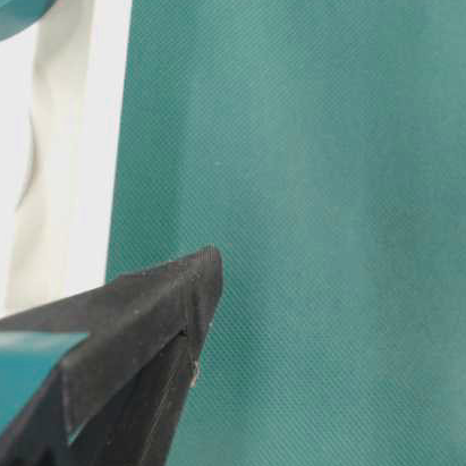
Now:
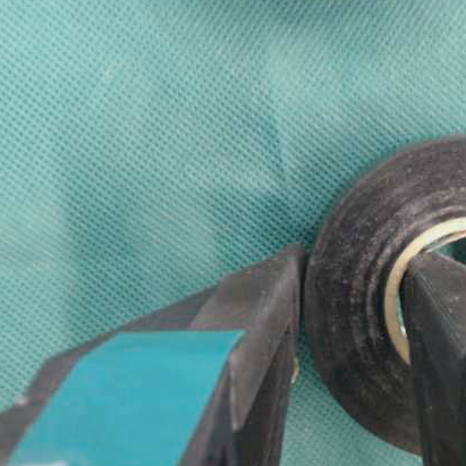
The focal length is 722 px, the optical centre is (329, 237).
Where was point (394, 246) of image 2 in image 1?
moved
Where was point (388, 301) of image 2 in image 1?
moved
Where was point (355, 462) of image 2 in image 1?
out of view
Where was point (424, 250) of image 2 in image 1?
moved
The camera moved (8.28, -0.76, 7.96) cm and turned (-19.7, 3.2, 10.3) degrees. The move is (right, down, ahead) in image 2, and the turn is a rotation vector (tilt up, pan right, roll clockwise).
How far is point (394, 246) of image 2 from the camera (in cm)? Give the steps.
Same point in image 1: it moved, so can't triangulate
Estimated depth ≈ 14.1 cm
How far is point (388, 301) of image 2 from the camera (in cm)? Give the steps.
Same point in image 1: it moved, so can't triangulate
Estimated depth ≈ 14.2 cm
